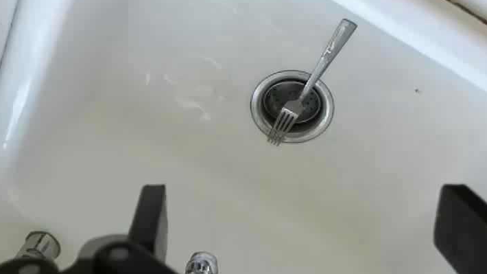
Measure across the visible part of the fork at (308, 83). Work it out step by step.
Actual size ≈ 20.3 cm
Edges: (270, 143), (349, 21)
Size in the image = √((349 − 270)² + (143 − 21)²) = 145 px
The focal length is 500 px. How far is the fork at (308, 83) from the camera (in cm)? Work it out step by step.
Distance = focal length × actual size ÷ size in the image = 500 × 20.3 ÷ 145 = 70.0 cm
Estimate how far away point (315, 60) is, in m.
0.644
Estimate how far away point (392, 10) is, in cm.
40.2
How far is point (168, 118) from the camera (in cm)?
72.6
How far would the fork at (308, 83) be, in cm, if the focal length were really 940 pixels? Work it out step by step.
Distance = focal length × actual size ÷ size in the image = 940 × 20.3 ÷ 145 = 131.6 cm
